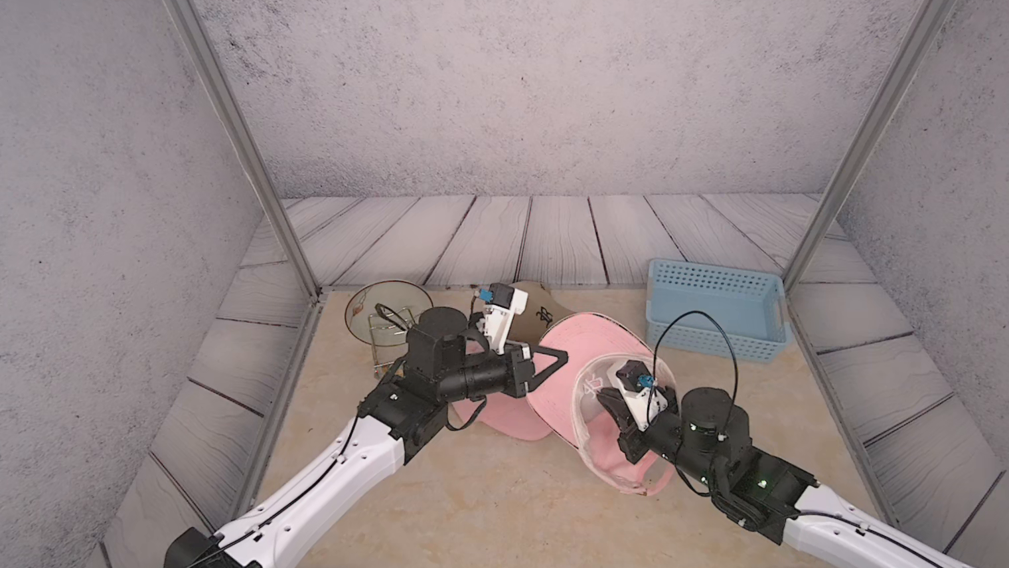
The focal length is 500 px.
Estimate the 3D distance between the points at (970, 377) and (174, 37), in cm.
134.7
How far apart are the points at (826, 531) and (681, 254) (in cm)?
80.2
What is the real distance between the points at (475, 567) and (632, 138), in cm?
83.1
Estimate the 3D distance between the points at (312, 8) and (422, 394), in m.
0.67
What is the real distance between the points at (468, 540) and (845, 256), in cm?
94.0
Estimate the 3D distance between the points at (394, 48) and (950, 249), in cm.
96.4
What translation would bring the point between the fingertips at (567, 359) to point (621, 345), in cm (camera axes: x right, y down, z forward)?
7.5, -2.0, -0.3
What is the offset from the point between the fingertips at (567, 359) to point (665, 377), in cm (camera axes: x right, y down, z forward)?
14.6, 2.8, 3.2
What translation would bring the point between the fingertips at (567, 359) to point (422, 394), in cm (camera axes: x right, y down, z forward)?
-18.1, 3.3, -10.5
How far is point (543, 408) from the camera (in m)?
0.69
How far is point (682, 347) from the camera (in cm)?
108.8
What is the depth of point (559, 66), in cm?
88.5
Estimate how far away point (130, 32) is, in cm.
70.3
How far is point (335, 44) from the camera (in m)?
0.85
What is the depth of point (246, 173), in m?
0.99
